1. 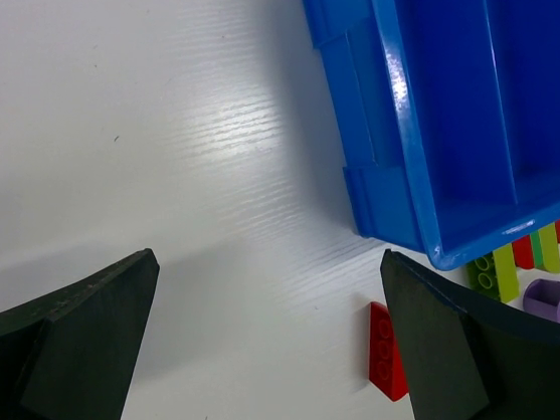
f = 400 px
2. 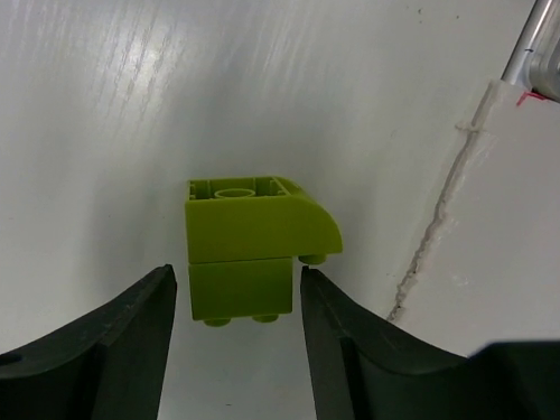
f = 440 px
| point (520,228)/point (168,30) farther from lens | Point (520,228) |
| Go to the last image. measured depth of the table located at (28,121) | 0.138 meters |
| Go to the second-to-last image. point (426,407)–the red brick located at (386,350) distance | 0.182 meters |
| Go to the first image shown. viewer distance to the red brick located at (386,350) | 0.277 meters |
